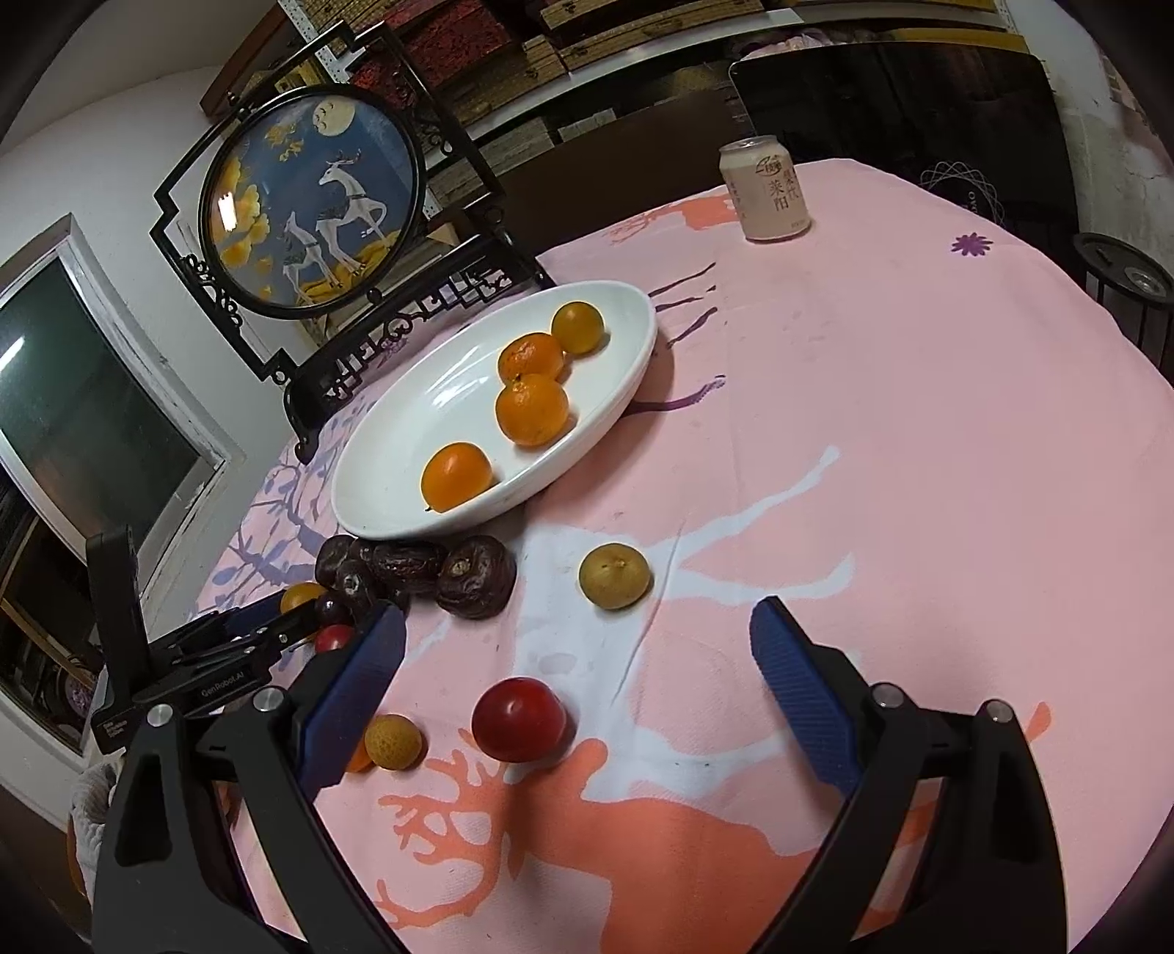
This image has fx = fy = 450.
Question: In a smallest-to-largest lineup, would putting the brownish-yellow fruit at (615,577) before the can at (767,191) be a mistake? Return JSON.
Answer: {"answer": "no"}

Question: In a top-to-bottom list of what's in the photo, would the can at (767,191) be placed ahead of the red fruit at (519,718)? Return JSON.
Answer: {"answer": "yes"}

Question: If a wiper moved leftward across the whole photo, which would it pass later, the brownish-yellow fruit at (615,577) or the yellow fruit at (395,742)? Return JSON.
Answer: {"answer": "the yellow fruit"}

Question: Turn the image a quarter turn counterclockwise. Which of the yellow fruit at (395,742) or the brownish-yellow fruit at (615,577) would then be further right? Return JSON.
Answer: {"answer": "the yellow fruit"}

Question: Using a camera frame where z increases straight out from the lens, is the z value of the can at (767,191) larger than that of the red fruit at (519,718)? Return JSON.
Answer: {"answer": "yes"}

